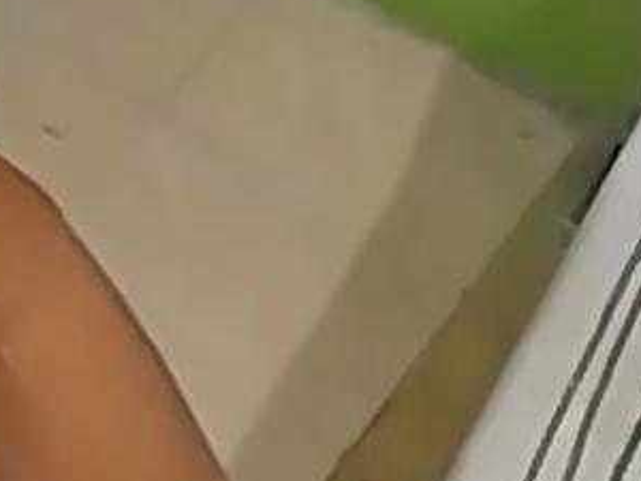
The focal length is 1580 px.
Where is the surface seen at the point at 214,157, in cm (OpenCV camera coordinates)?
(-11.6, -9.2, 178.4)

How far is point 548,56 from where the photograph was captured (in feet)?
5.87

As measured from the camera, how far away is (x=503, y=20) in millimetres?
1784

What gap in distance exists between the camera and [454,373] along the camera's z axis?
5.228 ft

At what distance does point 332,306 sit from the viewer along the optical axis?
1.70 metres

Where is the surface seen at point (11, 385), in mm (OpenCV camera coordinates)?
(-79, 38, 415)

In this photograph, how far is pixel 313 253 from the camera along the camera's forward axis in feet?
5.67

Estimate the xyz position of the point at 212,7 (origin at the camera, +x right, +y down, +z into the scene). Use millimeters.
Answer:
(-123, -269, 1868)

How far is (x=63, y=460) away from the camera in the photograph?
0.42 metres

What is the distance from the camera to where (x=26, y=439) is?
42.1 centimetres

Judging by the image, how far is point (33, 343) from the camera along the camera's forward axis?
1.363ft

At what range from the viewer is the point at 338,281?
1.71 m
